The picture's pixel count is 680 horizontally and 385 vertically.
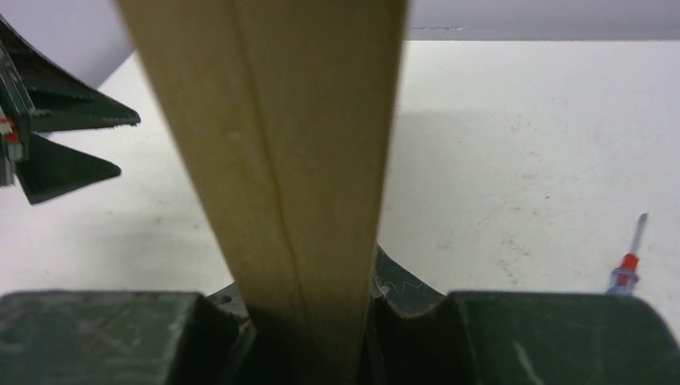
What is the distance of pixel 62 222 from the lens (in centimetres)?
47.4

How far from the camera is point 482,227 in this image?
1.294 feet

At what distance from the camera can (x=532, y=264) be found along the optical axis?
0.362 metres

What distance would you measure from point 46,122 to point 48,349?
0.978 feet

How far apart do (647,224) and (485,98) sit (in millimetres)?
265

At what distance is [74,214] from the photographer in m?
0.480

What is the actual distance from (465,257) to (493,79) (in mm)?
335

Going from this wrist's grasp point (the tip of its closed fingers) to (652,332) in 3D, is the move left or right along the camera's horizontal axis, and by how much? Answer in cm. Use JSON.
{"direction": "right", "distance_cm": 3.2}

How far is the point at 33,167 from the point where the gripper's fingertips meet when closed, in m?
0.325

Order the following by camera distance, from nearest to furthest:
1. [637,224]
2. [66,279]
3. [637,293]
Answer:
[637,293] → [637,224] → [66,279]

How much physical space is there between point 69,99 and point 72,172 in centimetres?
9.8

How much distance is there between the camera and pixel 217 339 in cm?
4.6

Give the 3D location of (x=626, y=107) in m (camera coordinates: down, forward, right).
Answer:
(-0.119, 0.487, 0.410)

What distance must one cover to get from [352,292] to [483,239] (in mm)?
360

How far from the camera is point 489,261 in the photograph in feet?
1.207

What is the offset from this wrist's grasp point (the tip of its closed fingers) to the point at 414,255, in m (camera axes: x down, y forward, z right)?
(0.051, 0.230, 0.087)

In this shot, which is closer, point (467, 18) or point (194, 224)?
point (194, 224)

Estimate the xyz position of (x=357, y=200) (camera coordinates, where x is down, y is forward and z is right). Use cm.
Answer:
(0.1, 5.1, 0.3)

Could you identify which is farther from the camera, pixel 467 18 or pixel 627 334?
pixel 467 18

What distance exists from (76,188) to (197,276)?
151 millimetres

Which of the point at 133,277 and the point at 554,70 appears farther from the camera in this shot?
the point at 554,70

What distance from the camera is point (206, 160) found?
4.8 centimetres

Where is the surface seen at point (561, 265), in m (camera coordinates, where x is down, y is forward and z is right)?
(0.076, 0.357, 0.233)

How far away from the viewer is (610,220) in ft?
1.252

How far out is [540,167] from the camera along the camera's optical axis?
440 mm

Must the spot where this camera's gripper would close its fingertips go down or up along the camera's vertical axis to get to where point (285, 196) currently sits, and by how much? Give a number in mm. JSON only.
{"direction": "up", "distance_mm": 18}

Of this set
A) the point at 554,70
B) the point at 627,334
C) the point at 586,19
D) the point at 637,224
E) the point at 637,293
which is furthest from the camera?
the point at 586,19
